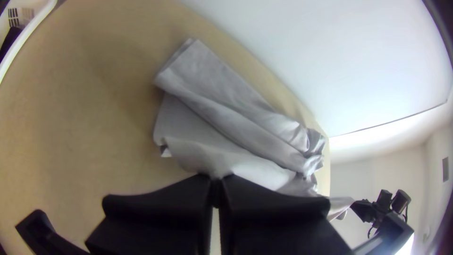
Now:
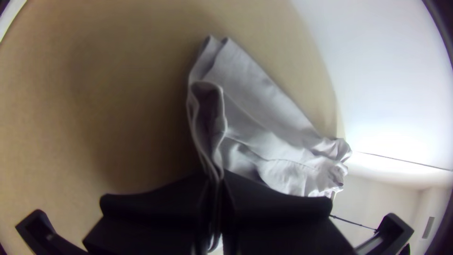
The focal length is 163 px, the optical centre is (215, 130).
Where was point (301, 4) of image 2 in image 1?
[218, 13]
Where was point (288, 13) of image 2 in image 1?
[193, 22]
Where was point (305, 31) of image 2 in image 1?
[216, 32]
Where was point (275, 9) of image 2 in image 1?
[176, 23]
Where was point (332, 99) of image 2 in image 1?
[274, 84]
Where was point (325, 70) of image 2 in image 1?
[254, 59]
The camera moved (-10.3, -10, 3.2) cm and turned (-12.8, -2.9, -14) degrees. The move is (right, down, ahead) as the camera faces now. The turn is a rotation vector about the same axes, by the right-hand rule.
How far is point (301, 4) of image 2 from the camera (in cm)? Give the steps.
Match in image 1: (218, 13)
Lens distortion: too large to triangulate
Depth ~ 28.7 cm
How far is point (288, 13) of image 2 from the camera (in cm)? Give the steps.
Match in image 1: (193, 22)
Lens distortion: too large to triangulate
Depth ~ 22.1 cm
